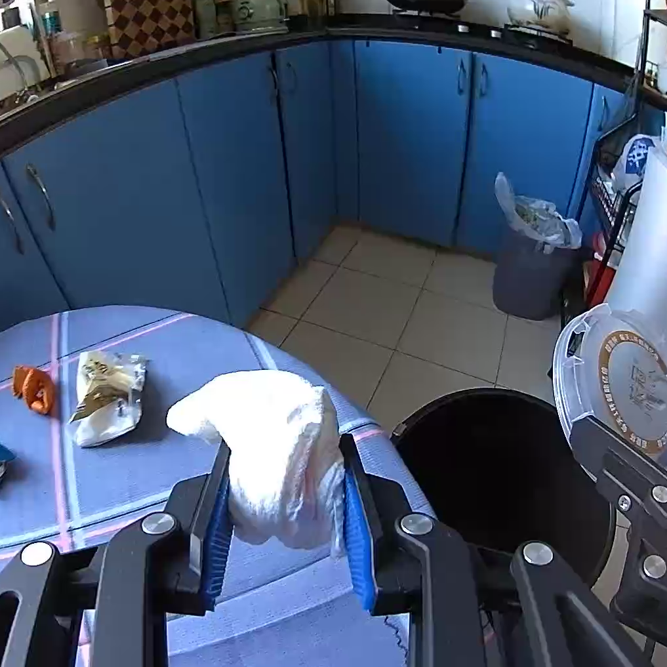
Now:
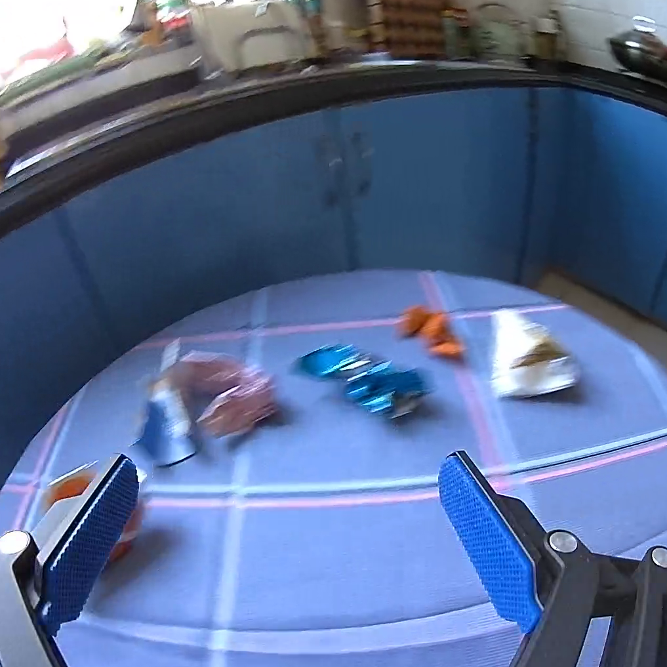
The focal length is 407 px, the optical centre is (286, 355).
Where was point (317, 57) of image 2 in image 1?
[50, 78]
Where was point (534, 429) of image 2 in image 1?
[99, 479]
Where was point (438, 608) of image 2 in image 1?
hidden
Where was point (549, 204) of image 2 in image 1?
[318, 163]
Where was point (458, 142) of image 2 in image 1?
[167, 136]
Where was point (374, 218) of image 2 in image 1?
[74, 245]
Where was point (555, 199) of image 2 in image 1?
[326, 155]
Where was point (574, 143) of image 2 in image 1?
[341, 95]
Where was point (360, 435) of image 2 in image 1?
out of view
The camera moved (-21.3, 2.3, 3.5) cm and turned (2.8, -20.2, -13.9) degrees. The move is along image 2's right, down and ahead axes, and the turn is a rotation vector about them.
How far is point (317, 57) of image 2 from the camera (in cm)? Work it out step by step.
Match in image 1: (50, 78)
Lens distortion: too large to triangulate
Depth by eye ≈ 84.6 cm
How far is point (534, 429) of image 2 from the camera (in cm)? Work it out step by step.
Match in image 1: (99, 479)
Lens distortion: too large to triangulate
Depth by eye ≈ 22.9 cm
